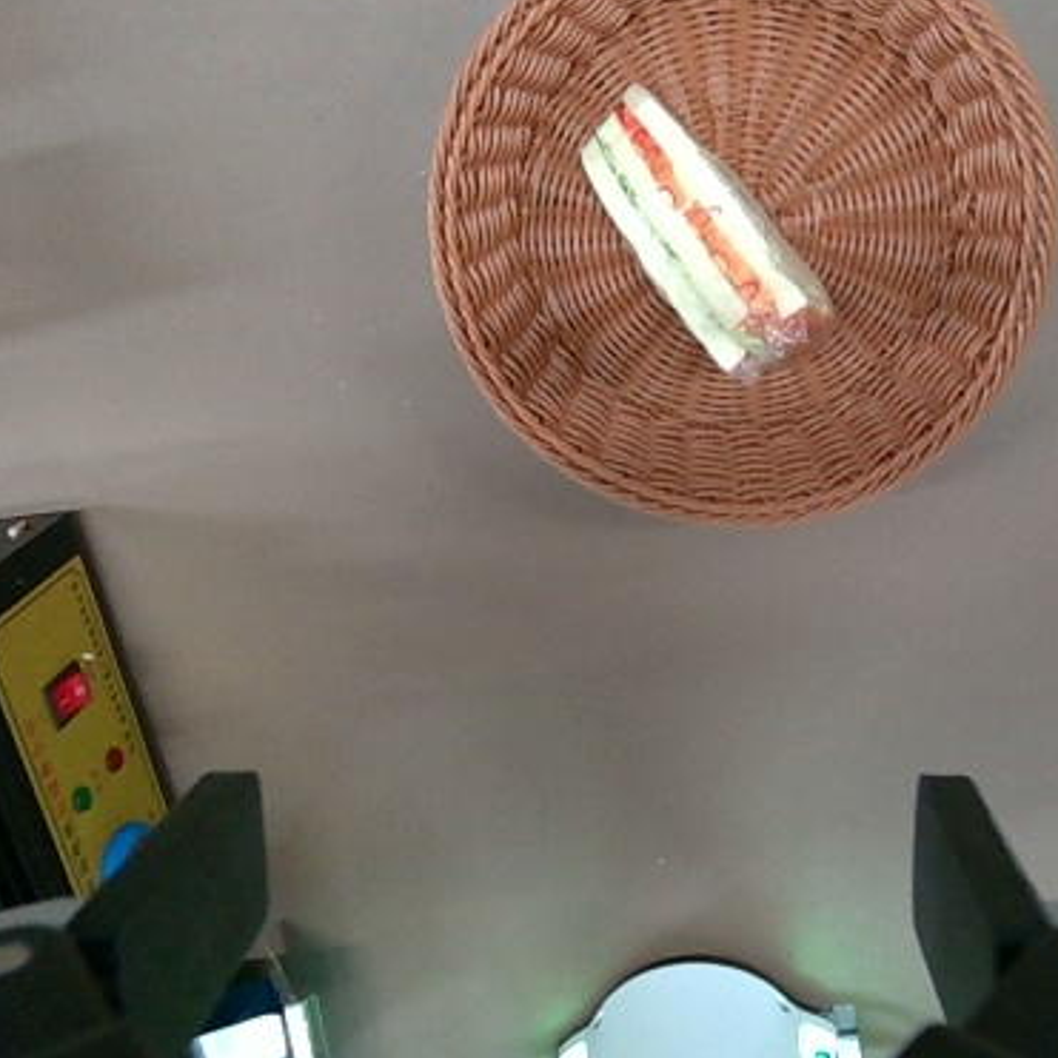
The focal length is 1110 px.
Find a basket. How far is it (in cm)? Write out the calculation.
Pixel: (802, 35)
Opposite edges: (432, 208), (1056, 208)
Size in pixels = 1056 - 432 = 624 px
Physical size: about 28.7 cm
Distance from the camera = focal length * physical size / size in pixels = 1110 * 28.7 / 624 = 51.1 cm
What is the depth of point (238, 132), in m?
0.560
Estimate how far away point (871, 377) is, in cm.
57.8
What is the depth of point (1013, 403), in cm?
59.6
